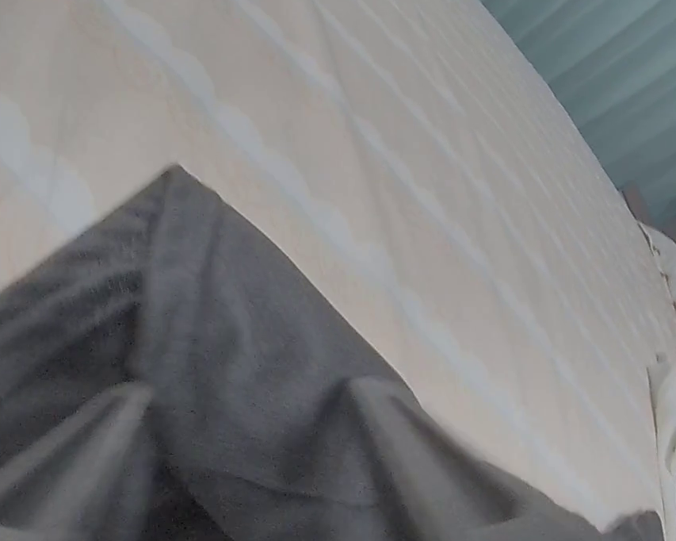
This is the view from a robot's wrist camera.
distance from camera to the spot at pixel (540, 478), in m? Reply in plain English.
The depth is 0.232 m.
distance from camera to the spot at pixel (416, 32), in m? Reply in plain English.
The depth is 0.367 m.
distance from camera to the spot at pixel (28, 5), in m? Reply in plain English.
The depth is 0.098 m.
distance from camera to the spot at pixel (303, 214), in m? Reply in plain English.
The depth is 0.161 m.
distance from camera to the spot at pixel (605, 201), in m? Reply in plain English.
The depth is 0.843 m.
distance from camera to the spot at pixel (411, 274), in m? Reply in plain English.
The depth is 0.201 m.
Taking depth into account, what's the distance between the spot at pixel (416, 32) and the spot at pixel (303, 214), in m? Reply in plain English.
The distance is about 0.309 m.
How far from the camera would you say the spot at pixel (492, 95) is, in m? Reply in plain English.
Around 0.474 m.
